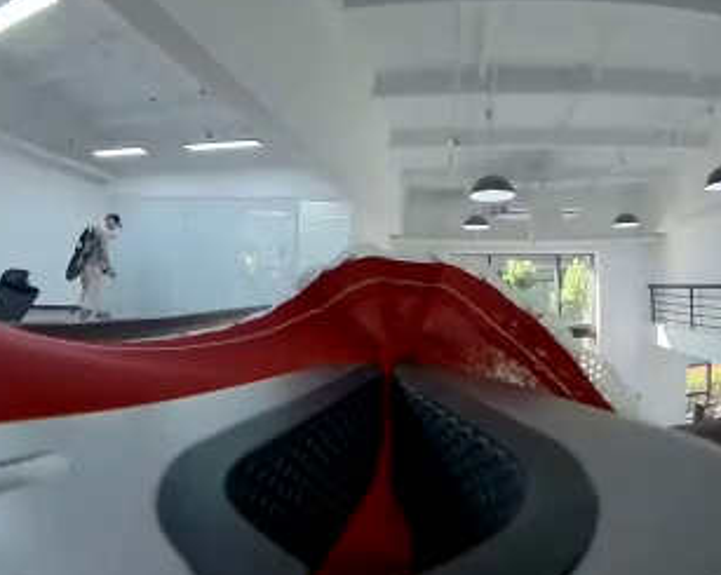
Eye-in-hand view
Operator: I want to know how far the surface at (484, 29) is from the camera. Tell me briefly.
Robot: Measured from the camera, the surface at (484, 29) is 9.2 ft away.
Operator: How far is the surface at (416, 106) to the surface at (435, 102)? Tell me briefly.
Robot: The surface at (416, 106) and the surface at (435, 102) sit about 1.0 ft from each other.
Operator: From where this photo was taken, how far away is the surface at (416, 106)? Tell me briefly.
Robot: Along the camera's viewing axis, the surface at (416, 106) is 14.6 ft out.
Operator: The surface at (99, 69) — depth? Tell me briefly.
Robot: The surface at (99, 69) has a depth from the camera of 12.5 ft.
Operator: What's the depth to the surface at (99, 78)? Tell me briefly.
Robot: The estimated depth of the surface at (99, 78) from the camera is 13.4 ft.
